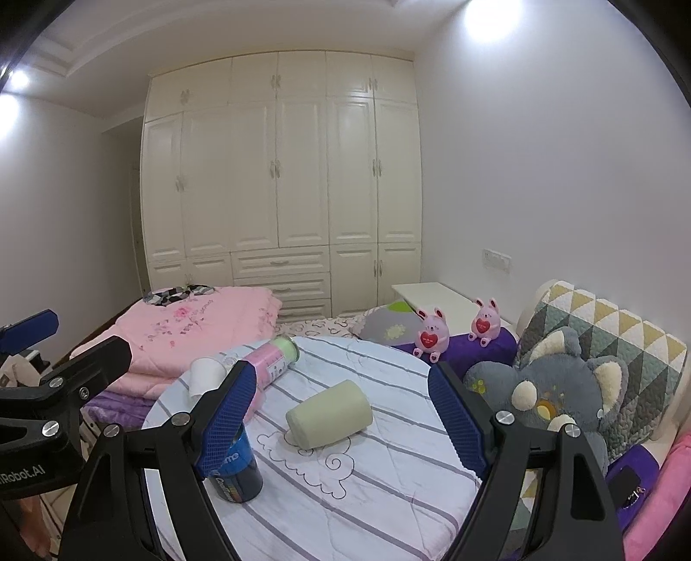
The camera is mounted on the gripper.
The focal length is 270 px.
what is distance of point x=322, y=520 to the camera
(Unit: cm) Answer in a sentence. It's roughly 21.5 centimeters from the lens.
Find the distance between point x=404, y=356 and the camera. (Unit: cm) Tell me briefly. Somewhere near 55.2 centimeters.
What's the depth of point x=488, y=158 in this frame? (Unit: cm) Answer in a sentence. It's 118.1 centimeters away.
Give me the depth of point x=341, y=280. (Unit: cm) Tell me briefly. Depth: 216.6 centimeters.
